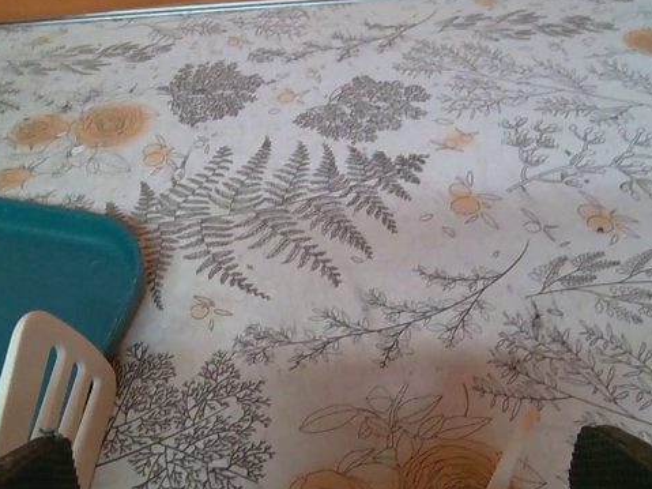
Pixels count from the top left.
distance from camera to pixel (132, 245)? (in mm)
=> Maybe 212 mm.
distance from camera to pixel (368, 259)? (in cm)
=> 22.1 cm, roughly.
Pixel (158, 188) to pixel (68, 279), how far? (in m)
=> Just about 0.063 m.
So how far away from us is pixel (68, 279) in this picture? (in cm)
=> Roughly 21.2 cm.
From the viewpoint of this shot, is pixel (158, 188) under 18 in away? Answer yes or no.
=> yes
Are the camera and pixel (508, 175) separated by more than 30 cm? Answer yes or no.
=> no
